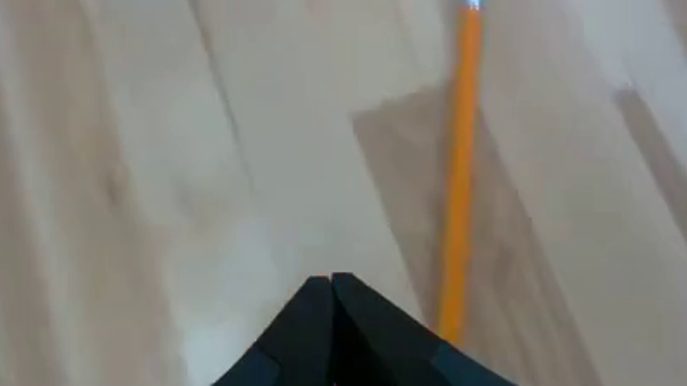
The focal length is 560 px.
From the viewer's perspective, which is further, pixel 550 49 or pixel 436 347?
pixel 550 49

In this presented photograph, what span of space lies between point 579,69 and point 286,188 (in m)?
0.111

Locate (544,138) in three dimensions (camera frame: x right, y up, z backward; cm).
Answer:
(6.9, 1.9, -20.3)

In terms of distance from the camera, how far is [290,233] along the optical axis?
0.202m

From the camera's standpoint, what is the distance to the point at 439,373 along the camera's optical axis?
0.067 metres

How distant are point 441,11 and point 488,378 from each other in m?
0.173

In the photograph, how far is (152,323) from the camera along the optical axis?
0.198 meters

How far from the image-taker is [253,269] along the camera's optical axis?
200mm

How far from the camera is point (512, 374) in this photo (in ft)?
0.623

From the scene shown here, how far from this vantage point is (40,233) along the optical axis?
20.6 cm

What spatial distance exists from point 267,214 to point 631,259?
12.3 cm

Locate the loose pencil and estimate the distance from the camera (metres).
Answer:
(460, 161), 0.202 metres

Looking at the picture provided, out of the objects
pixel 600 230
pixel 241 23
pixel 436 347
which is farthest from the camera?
pixel 241 23

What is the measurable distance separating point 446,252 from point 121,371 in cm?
12.5

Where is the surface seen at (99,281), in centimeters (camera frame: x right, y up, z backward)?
(-9.3, -3.4, -20.2)

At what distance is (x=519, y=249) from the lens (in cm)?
19.7

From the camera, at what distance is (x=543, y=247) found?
0.197 metres

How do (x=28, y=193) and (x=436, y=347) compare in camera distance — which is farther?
(x=28, y=193)
